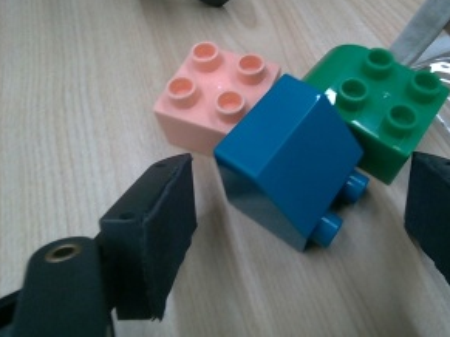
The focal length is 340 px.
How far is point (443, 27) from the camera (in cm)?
10.9
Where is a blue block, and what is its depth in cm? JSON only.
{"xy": [288, 155], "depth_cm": 8.2}
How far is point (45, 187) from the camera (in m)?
0.111
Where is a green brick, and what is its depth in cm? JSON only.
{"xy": [388, 98], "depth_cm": 10.4}
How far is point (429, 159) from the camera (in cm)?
8.2
